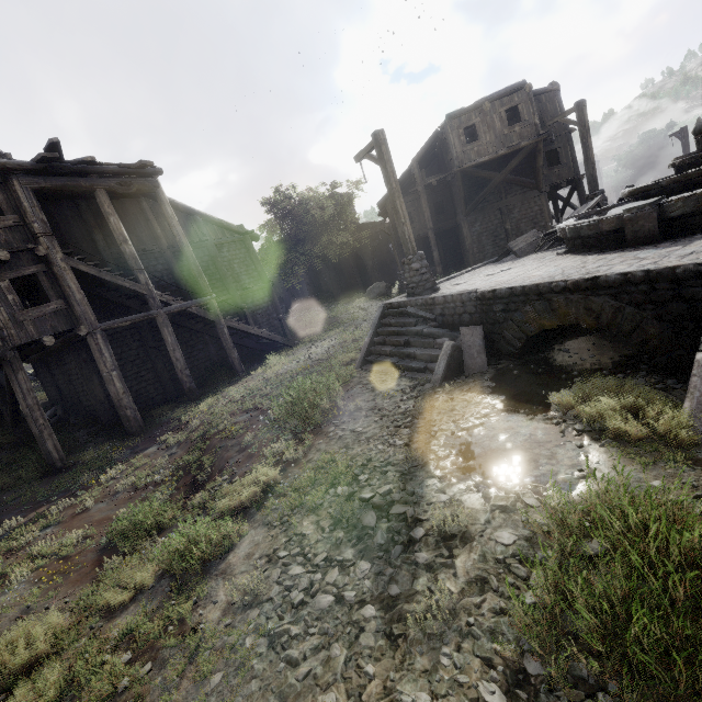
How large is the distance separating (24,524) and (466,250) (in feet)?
81.6

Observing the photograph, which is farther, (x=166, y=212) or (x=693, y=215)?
(x=166, y=212)

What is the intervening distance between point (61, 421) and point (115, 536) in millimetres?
11990

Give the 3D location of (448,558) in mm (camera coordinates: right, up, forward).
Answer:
(958, -2052, 3465)

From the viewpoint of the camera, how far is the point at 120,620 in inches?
162

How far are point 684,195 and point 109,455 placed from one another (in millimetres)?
15709

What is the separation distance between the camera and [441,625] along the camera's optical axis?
9.46 feet

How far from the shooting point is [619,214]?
7598 mm

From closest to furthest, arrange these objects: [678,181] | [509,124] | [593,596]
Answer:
[593,596] < [678,181] < [509,124]

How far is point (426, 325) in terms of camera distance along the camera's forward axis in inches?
371

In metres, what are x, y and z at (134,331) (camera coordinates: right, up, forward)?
(-9.27, 0.82, 15.02)

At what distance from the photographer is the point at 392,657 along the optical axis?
278 cm

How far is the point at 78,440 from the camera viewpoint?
518 inches

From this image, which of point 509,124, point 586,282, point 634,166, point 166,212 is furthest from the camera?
point 634,166

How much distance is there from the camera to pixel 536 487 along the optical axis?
3.98 meters

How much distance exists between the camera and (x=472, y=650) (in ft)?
8.67

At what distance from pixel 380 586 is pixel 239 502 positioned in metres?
2.71

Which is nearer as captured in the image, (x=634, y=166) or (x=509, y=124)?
(x=509, y=124)

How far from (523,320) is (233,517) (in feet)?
20.6

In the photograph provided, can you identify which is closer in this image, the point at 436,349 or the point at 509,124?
the point at 436,349

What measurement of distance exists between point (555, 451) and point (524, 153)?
2192cm

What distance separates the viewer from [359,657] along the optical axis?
2855mm

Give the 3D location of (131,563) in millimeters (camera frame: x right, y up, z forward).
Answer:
(-3686, -3557, 5883)
